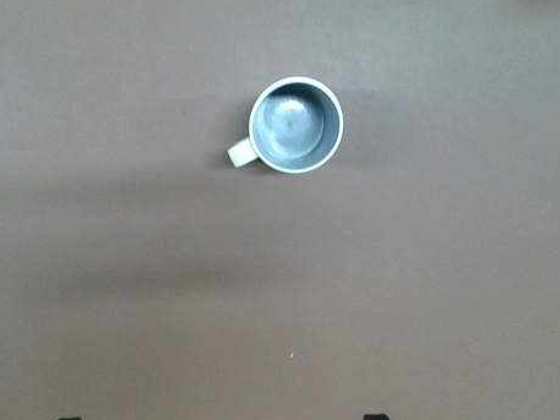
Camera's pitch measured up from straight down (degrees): 12
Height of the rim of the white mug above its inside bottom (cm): 7.9
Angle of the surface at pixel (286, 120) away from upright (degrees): 89
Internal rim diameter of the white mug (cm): 8.0
